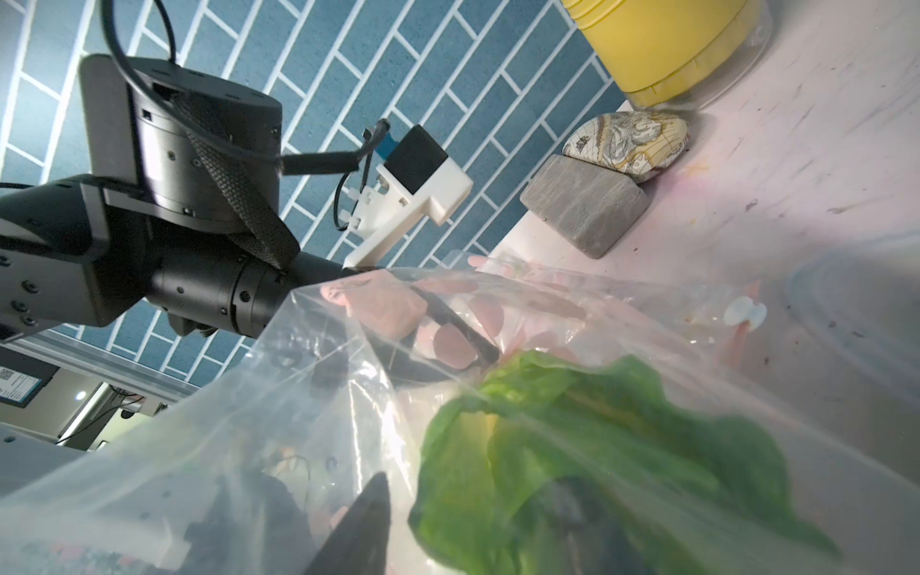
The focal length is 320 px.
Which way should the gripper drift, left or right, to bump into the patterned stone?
right

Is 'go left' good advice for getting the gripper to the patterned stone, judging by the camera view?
no

